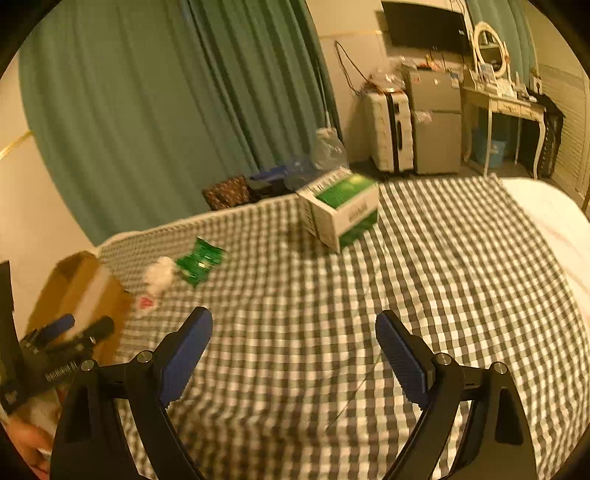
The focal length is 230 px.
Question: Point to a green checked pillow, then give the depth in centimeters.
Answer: This image doesn't seem to have a green checked pillow in it.

Question: Does point (x=390, y=241) lie beyond 60 centimeters of the camera?
Answer: nope

Question: What's the distance to the green-and-white carton from the camera position in centimeters?
Answer: approximately 26.6 centimeters

Question: What's the camera's distance to point (x=273, y=345) in centimeters?
Answer: approximately 24.6 centimeters

